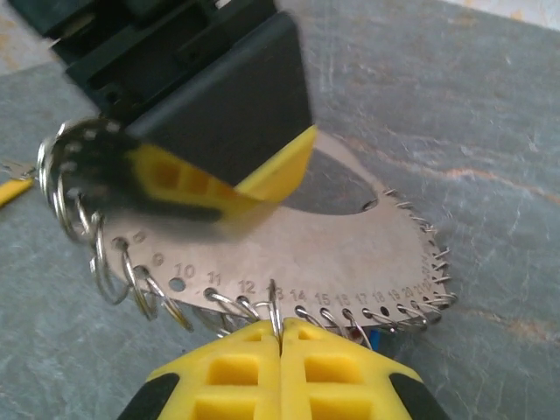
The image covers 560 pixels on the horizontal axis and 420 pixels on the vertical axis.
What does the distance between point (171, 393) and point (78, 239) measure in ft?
0.200

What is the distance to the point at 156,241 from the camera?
0.336ft

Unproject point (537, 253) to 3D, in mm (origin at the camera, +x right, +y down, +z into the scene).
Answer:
(143, 26, 191)

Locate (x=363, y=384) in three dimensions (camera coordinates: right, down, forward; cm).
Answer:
(1.4, 3.2, 6.1)

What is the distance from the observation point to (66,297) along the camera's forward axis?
0.198 meters

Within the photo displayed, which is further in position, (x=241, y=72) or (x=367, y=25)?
(x=367, y=25)

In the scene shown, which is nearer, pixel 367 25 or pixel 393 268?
pixel 393 268

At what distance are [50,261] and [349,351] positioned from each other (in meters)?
0.218

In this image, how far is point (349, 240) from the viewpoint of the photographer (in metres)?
0.136

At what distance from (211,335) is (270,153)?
108mm

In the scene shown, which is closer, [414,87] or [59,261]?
[59,261]

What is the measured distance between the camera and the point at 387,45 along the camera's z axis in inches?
15.31

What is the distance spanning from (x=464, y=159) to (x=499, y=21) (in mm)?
284

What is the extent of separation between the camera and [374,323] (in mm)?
113

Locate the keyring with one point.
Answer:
(274, 306)

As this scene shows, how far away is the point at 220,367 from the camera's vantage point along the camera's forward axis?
0.071 meters

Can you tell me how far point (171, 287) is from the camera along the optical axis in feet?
0.326

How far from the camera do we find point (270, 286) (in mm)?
108
